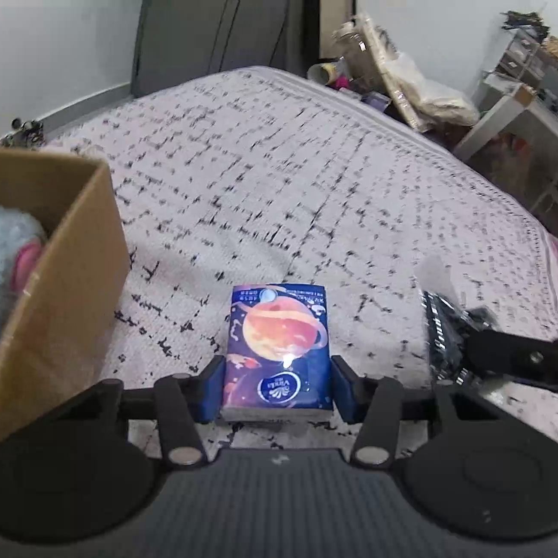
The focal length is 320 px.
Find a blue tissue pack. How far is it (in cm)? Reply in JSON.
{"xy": [277, 376], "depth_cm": 14.0}
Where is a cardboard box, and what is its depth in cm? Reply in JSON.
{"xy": [55, 336], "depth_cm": 9.7}
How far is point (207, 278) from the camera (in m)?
0.213
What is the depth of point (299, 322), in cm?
15.6
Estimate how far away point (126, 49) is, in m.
1.051
